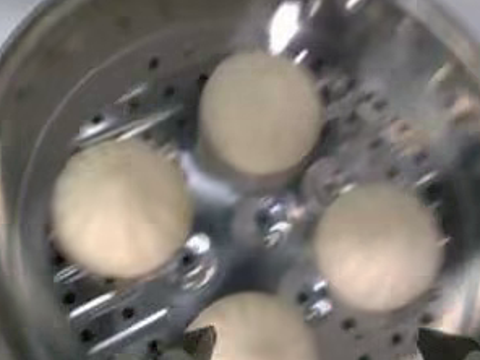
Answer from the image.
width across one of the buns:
2.9 inches
